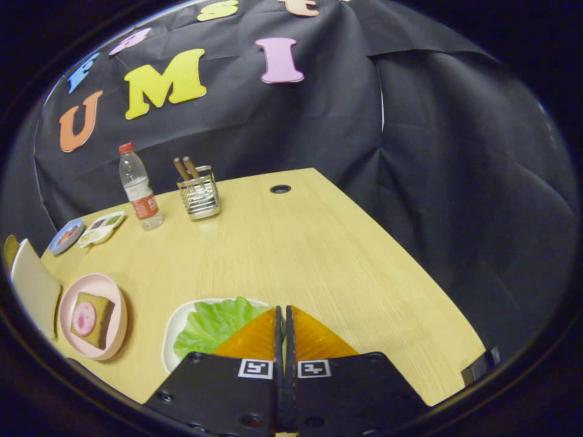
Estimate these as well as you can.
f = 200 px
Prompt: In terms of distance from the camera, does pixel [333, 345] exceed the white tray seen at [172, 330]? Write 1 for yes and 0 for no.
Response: 0

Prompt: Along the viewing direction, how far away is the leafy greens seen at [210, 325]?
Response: 16.4 cm

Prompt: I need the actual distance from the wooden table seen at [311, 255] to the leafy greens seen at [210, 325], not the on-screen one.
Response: 18.9 cm

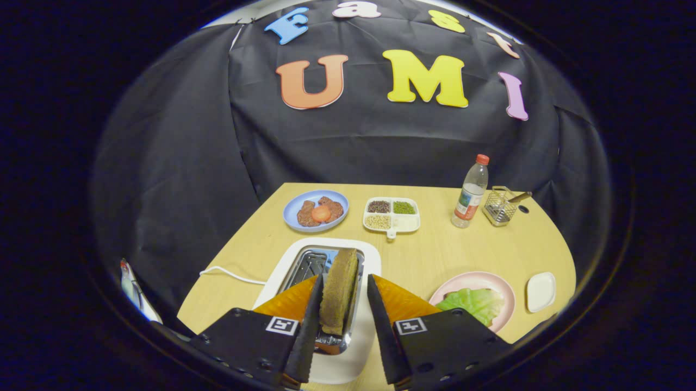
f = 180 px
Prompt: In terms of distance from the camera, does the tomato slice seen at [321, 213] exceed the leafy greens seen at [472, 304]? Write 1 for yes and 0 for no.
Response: 1

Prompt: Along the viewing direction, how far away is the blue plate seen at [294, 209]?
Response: 54.6 cm

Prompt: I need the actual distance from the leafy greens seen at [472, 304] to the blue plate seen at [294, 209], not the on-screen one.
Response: 56.2 cm

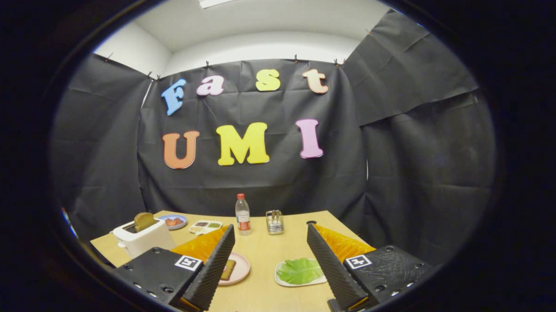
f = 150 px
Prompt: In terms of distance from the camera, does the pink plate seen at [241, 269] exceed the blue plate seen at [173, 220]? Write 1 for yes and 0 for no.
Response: 0

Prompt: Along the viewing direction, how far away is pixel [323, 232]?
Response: 11.6 cm

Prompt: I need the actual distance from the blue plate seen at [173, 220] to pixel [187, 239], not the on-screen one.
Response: 23.9 cm

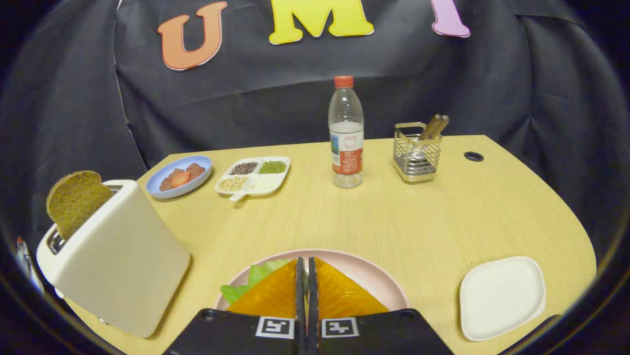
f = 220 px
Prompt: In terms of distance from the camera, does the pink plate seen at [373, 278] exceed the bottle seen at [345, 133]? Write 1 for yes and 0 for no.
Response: 0

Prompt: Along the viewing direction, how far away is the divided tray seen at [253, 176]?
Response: 48.3 cm

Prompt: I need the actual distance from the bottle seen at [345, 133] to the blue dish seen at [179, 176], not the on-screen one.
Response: 44.9 cm

